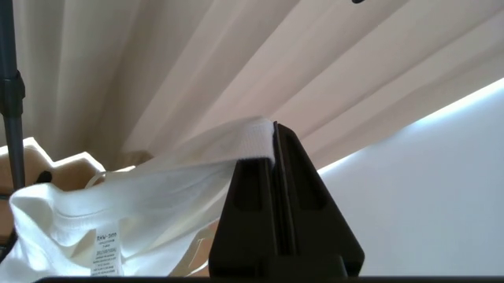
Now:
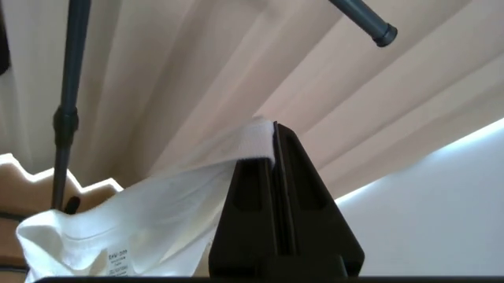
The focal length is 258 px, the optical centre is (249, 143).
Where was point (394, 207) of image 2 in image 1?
[372, 178]
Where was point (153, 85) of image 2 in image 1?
[121, 49]
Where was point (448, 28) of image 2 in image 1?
out of view
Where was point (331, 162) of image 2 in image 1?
[312, 133]
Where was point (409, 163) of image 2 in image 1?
[389, 134]
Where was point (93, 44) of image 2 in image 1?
out of view
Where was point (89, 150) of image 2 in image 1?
[55, 121]
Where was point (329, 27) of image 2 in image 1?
out of view
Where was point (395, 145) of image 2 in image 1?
[376, 116]
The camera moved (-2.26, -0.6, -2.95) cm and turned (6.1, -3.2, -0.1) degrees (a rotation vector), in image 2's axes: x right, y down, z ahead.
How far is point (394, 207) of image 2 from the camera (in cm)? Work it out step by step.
Same point in image 1: (372, 178)
Lens distortion: small
Corrected for the turn = (372, 178) rotated by (-6.1, 3.2, 0.1) degrees = (393, 208)
Disparity in x = 393 - 394 = -1 px, too small to triangulate
Estimated depth ~ 93.1 cm
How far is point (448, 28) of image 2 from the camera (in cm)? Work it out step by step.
Same point in image 1: out of view, so can't triangulate
Estimated depth ~ 54.9 cm
